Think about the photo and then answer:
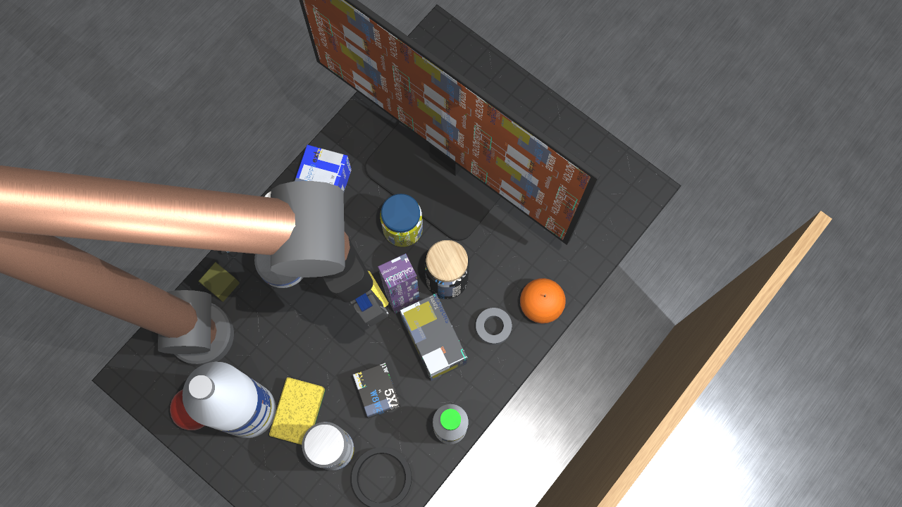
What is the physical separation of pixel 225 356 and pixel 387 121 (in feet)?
1.59

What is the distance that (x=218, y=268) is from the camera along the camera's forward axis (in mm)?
1556

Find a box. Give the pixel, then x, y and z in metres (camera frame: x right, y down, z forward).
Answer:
[399,282], at (-0.074, 0.042, 1.396)

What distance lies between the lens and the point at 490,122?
50.40 inches

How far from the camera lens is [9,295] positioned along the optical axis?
2.32 metres

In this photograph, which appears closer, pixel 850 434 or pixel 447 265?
pixel 447 265

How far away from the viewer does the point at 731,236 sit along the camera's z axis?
237.1 centimetres

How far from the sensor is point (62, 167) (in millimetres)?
2407

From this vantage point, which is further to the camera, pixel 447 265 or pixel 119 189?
pixel 447 265

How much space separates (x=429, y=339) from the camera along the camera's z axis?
4.899ft

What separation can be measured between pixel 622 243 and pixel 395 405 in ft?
1.53

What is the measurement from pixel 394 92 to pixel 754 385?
1285mm

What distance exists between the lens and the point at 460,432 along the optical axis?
1.42 m

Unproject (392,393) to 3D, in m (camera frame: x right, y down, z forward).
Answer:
(-0.092, 0.219, 1.505)

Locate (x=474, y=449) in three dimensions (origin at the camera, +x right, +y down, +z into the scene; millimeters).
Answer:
(55, 457, 2236)

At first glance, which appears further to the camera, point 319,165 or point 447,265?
point 319,165

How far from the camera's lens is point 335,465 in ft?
4.64

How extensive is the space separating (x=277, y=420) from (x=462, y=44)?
0.72 m
